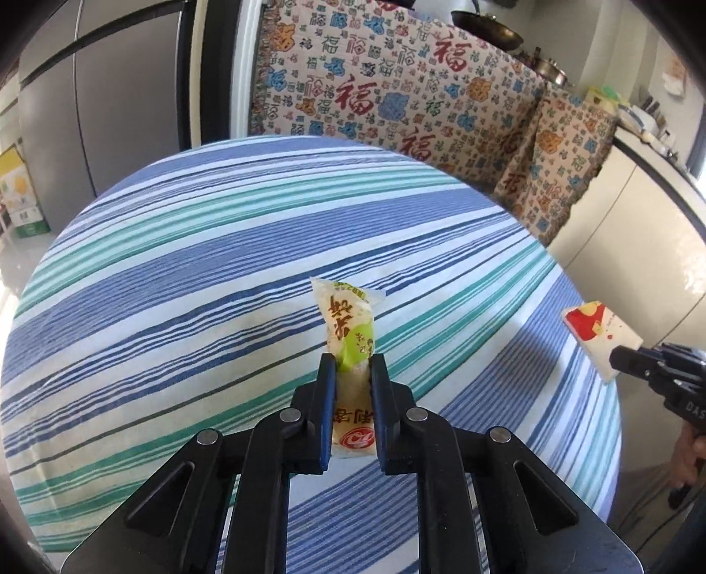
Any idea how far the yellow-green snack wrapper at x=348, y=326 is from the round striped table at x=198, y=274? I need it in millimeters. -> roughly 130 millimeters
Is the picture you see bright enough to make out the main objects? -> Yes, the scene is well lit and the main objects are easy to make out.
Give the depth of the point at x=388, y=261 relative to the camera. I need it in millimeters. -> Roughly 234 millimeters.
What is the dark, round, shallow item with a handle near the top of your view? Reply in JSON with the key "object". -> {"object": "frying pan"}
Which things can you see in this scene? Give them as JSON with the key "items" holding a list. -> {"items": ["striped tablecloth", "snack wrapper", "patterned cloth with Chinese characters", "frying pan", "red and white packet", "black gripper", "cabinets", "hand"]}
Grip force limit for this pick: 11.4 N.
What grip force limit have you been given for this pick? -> The grip force limit for this pick is 11.4 N.
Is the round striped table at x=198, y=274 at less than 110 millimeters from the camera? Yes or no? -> No.
